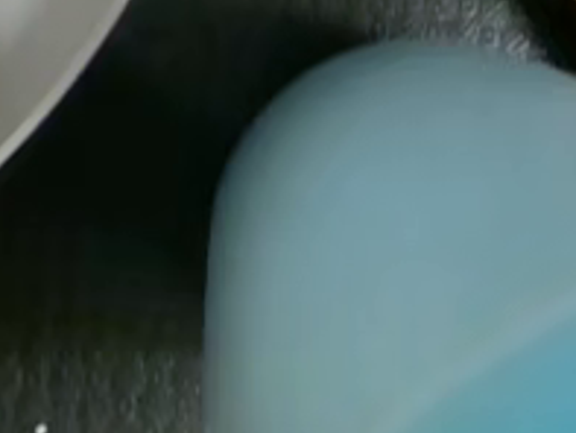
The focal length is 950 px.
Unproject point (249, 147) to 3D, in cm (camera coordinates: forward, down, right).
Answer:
(14.5, -1.1, -0.6)

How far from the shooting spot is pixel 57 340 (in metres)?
0.144

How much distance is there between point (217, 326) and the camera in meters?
0.143

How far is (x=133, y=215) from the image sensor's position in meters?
0.143

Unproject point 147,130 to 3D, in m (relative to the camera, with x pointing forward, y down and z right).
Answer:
(0.141, -0.013, -0.021)

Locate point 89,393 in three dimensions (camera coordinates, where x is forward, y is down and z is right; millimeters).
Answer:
(147, 27, -31)

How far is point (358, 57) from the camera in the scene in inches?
5.80

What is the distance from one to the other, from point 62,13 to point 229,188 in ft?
0.124

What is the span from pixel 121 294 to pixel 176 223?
14 millimetres

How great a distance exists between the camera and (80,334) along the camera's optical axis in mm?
145

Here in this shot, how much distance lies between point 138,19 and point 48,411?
0.061 metres

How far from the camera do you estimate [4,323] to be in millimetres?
141

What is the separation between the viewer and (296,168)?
13.9cm

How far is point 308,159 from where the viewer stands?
0.456 feet

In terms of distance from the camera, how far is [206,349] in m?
0.148

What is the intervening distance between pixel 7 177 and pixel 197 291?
34 millimetres
